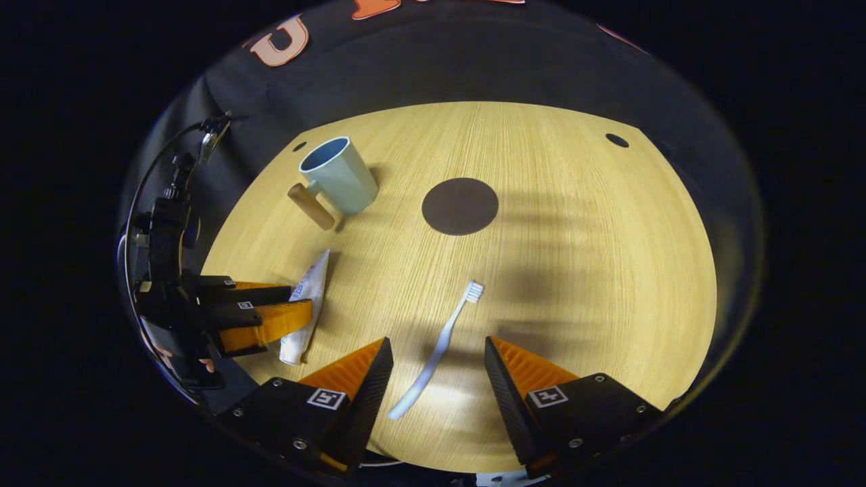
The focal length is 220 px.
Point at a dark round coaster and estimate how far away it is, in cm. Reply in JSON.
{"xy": [461, 201], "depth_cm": 23.0}
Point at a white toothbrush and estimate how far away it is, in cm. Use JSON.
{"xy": [473, 291], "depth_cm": 17.5}
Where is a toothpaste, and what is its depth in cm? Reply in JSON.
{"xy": [311, 286], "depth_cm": 19.7}
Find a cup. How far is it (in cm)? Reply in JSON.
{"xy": [335, 171], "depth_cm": 19.1}
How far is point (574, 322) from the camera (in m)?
0.147
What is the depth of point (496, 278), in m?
0.182
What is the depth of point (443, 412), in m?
0.130
